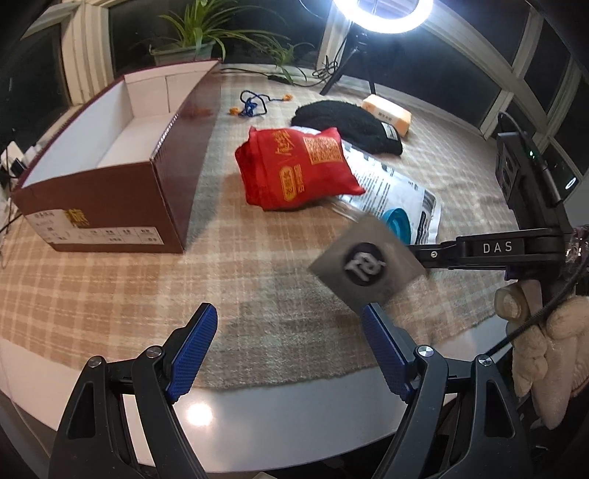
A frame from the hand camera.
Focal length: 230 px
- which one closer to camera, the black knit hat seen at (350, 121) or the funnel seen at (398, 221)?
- The funnel is closer.
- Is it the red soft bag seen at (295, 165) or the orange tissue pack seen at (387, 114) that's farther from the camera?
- The orange tissue pack is the farther one.
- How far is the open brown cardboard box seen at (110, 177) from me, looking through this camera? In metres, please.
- The open brown cardboard box seen at (110, 177) sits about 0.107 metres away.
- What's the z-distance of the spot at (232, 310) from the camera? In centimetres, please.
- Its depth is about 17.4 centimetres.
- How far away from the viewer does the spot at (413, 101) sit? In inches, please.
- That's 24.2 inches.
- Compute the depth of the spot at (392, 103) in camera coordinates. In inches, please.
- 16.1 inches.
